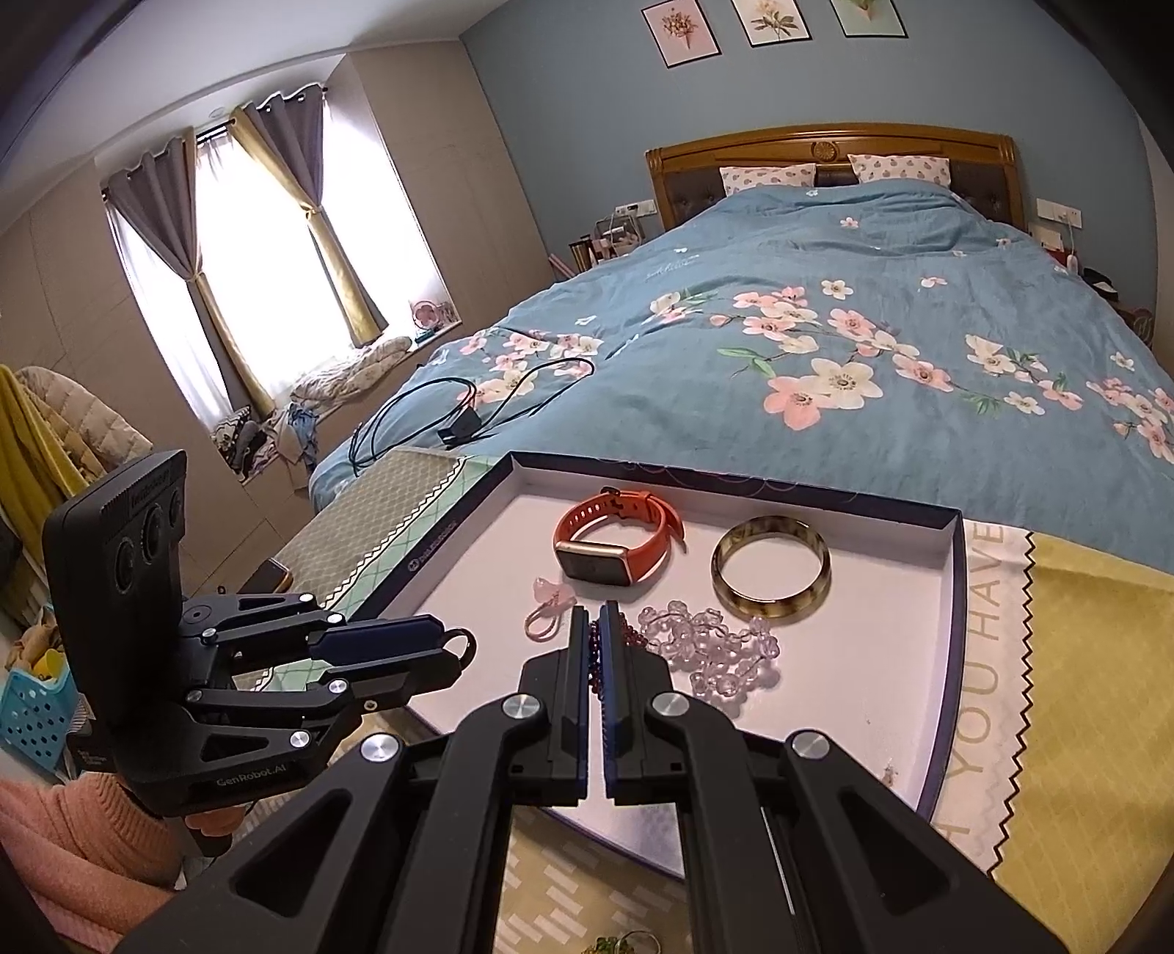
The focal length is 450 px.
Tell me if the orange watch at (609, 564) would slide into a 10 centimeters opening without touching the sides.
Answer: yes
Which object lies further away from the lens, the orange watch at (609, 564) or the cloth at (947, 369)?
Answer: the cloth
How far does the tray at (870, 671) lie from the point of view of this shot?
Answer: around 15.7 centimeters
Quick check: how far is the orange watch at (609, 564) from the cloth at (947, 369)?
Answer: around 54.1 centimeters
